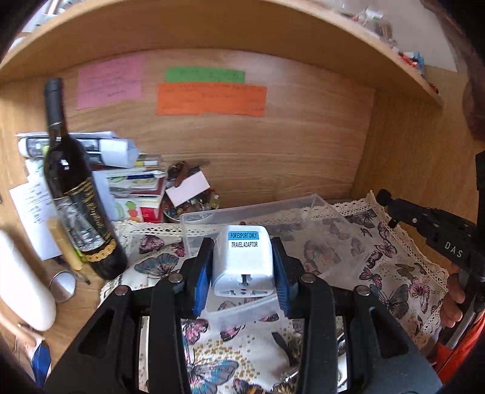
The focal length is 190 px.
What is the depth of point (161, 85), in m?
0.27
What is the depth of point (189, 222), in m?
0.29
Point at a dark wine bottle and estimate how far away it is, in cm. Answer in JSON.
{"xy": [88, 227], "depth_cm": 17.0}
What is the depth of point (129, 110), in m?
0.27
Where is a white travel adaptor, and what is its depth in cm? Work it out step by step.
Pixel: (243, 251)
Endpoints: (212, 261), (272, 261)
Size in the image = 272 − 212 = 60 px
Actual size ≈ 3.2 cm
Depth = focal length × actual size ÷ size in the image = 190 × 3.2 ÷ 60 = 10.1 cm
